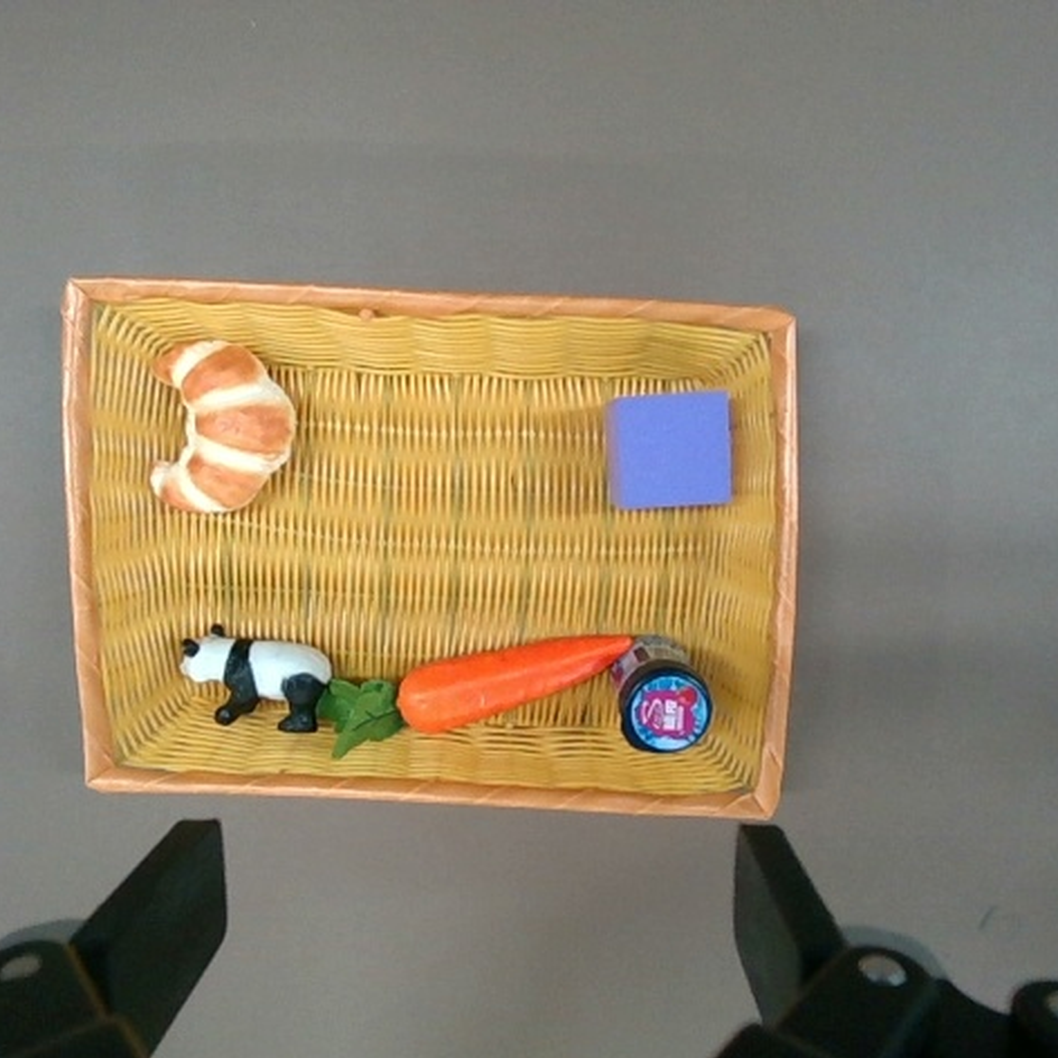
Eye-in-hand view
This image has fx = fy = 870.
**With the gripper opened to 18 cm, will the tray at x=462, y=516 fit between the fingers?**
no

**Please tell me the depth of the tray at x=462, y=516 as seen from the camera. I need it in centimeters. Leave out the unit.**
53.2

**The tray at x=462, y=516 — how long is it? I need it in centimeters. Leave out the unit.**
39.9

